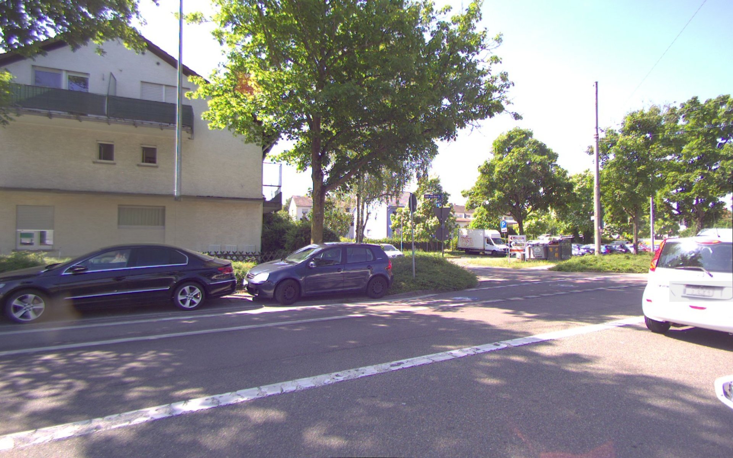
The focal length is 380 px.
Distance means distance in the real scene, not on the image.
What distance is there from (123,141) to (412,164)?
1500cm

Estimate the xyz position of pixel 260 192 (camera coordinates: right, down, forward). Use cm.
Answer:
(-551, -189, 1910)

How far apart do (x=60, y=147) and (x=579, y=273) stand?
898 inches

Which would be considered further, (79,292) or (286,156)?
(286,156)

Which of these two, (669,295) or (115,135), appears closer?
(669,295)

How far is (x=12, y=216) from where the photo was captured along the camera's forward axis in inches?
584

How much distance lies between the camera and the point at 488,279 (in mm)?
15103

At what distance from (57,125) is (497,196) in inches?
974

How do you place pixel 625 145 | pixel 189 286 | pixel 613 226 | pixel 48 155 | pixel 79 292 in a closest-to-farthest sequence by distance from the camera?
pixel 79 292, pixel 189 286, pixel 48 155, pixel 625 145, pixel 613 226

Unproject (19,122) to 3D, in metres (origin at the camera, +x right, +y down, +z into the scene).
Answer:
(-13.91, -4.18, 14.94)

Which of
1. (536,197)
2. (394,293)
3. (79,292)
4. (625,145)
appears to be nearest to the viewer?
(79,292)

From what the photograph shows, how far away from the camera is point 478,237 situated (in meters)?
46.0

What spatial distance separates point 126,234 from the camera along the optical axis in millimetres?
16236

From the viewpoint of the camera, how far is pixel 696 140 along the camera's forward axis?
26600mm

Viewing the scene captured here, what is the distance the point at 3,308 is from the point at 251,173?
1216 centimetres

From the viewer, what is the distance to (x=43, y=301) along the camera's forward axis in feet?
23.3

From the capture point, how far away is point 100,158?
52.7ft

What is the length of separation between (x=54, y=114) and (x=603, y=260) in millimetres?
26454

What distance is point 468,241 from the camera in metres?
47.4

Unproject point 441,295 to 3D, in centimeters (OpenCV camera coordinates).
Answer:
(196, 167, 1020)

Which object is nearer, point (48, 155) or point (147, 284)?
point (147, 284)

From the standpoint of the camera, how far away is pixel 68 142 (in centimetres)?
1552

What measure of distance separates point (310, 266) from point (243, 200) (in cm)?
987
